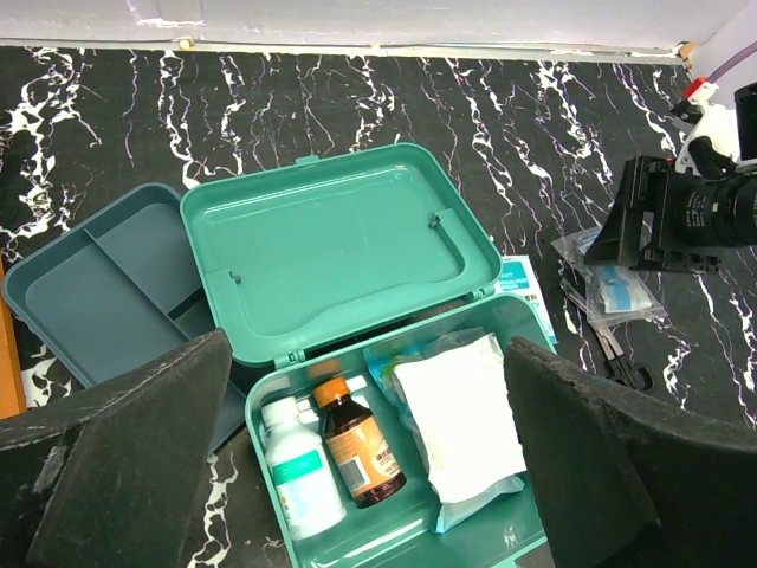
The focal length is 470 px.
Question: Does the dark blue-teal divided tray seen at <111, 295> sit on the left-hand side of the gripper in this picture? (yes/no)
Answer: Yes.

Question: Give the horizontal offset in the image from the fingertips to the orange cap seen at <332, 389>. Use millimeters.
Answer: Left: 29 millimeters.

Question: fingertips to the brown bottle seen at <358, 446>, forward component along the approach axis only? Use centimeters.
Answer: 5.2 centimeters.

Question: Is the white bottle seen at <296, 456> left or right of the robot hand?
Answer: Left.

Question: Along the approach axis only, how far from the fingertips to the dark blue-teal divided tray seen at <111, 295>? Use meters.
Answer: 0.163 meters.

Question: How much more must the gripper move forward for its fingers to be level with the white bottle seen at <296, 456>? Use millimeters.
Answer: 42 millimeters.

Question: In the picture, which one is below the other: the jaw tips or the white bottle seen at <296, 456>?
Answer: The white bottle seen at <296, 456>.

